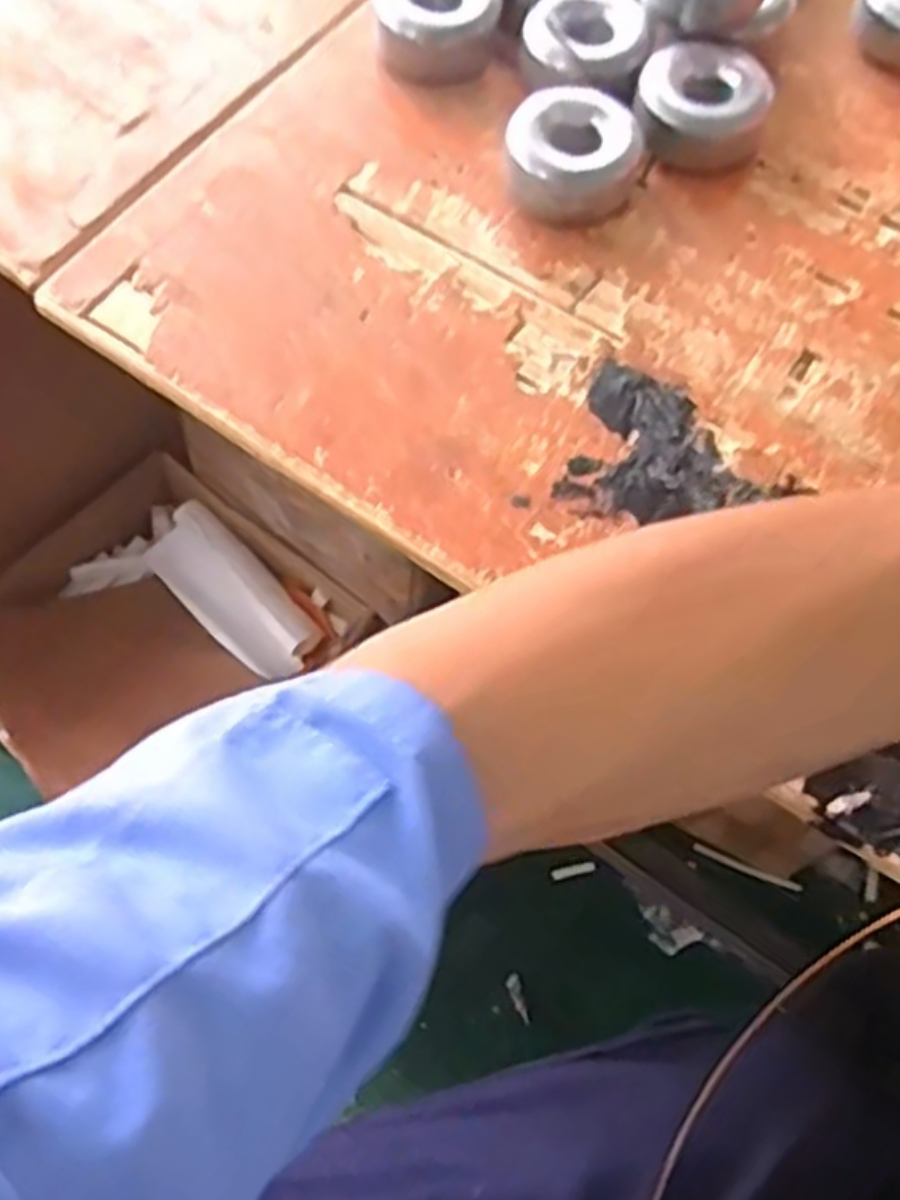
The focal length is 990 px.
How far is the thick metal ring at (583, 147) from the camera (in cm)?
55.0
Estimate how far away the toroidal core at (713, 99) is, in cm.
56.5
